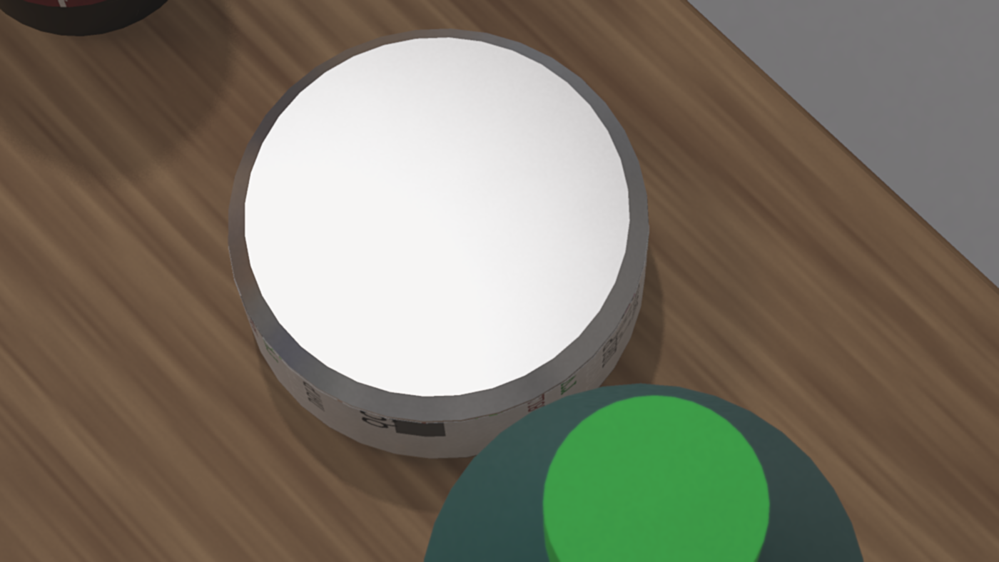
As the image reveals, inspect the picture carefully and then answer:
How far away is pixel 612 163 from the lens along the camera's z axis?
0.52 meters

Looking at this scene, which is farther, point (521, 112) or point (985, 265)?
point (985, 265)

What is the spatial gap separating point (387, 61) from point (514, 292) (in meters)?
0.06

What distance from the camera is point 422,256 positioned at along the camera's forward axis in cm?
51.2

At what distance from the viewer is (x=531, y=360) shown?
0.50 m

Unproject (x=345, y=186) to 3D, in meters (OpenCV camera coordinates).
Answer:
(-0.031, -0.019, 0.517)

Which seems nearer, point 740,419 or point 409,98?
point 740,419

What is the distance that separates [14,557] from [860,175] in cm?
19.6

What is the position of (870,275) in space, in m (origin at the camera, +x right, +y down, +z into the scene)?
(0.079, -0.001, 0.545)

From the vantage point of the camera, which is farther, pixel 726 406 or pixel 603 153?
pixel 603 153

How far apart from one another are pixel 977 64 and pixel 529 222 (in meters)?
0.96

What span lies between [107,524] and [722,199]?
0.482 ft

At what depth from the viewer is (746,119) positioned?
1.831 feet

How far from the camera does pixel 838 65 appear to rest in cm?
143.5

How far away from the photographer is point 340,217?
20.26 inches

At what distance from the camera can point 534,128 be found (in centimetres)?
52.0

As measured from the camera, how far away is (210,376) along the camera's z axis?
54.1 cm
